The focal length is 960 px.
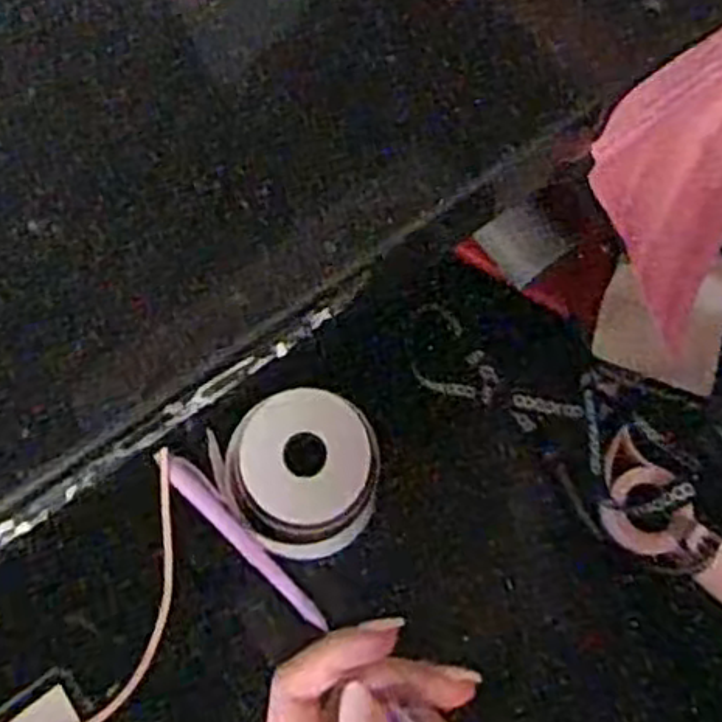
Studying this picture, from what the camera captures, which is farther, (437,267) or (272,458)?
(437,267)

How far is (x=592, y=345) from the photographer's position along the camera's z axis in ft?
1.88

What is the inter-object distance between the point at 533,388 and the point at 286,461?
166 millimetres

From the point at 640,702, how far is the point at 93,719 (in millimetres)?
295

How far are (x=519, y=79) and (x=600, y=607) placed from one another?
305 mm

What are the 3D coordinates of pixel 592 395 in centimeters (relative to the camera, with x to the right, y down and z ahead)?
(13.4, 1.7, 56.8)

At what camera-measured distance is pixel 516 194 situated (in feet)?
1.84

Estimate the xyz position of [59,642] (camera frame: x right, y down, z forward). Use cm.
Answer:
(-16.3, 14.7, 55.1)

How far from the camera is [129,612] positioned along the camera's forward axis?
1.827 feet

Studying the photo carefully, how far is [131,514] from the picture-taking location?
1.846ft

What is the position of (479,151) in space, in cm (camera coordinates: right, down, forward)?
(7.1, -12.6, 56.2)

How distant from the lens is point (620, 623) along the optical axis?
1.890ft

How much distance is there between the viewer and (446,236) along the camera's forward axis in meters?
0.58

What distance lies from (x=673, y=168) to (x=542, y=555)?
24.8 cm

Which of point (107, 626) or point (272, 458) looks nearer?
point (272, 458)

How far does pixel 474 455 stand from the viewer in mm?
593

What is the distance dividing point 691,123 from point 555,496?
238 mm

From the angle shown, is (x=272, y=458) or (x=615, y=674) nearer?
(x=272, y=458)

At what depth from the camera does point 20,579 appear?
552mm

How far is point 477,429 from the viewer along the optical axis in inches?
23.34

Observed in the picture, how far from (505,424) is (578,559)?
0.281 feet
